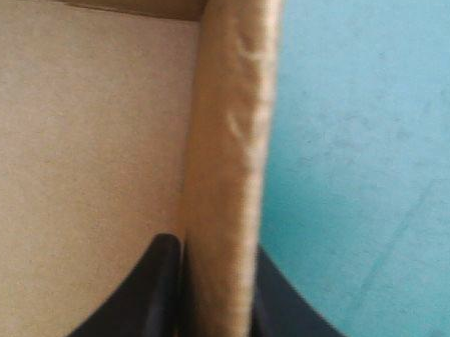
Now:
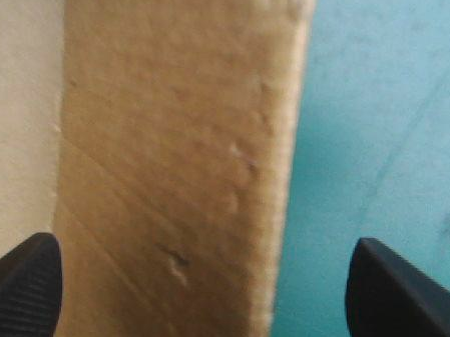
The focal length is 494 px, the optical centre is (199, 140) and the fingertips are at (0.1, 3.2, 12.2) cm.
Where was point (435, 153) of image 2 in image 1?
[420, 265]
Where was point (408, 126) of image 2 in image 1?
[393, 236]
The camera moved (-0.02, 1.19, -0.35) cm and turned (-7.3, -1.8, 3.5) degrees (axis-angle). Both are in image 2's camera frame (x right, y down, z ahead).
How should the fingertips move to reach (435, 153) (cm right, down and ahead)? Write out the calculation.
In image 1: (420, 265)
Lens distortion: small
With the camera's turn undone = (420, 265) rotated by (7.3, 1.8, -3.5) degrees = (439, 187)
Parallax in y = 187 - 153 = 34 px
Pixels from centre = 187 - 140 = 47 px
Depth = (focal length · move down - pixels from centre · move ahead) / parallax = (494 · 1.19 - 47 · (-0.35)) / 34 = (587.86 - (-16.45)) / 34 = 604.31 / 34 = 17.8 cm
Right of the camera = (x - centre x) · depth / focal length = (435 - 199) · 17.8 / 494 = 8.5 cm
Down from the camera = (y - centre y) · depth / focal length = (153 - 140) · 17.8 / 494 = 0.5 cm
From the fingertips = (right, down, depth) - fingertips = (8.5, 0.5, 17.8) - (0.1, 3.2, 12.2) = (8.4, -2.7, 5.6) cm
Between the fingers? no
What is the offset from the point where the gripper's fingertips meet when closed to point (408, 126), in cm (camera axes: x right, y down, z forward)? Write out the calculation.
In image 1: (393, 236)
Lens distortion: small
With the camera's turn undone = (393, 236) rotated by (7.3, 1.8, -3.5) degrees = (412, 160)
Parallax in y = 160 - 126 = 34 px
Pixels from centre = 160 - 140 = 20 px
Depth = (focal length · move down - pixels from centre · move ahead) / parallax = (494 · 1.19 - 20 · (-0.35)) / 34 = (587.86 - (-7)) / 34 = 594.86 / 34 = 17.5 cm
Right of the camera = (x - centre x) · depth / focal length = (408 - 199) · 17.5 / 494 = 7.4 cm
Down from the camera = (y - centre y) · depth / focal length = (126 - 140) · 17.5 / 494 = -0.5 cm
From the fingertips = (right, down, depth) - fingertips = (7.4, -0.5, 17.5) - (0.1, 3.2, 12.2) = (7.3, -3.7, 5.3) cm
Between the fingers? no
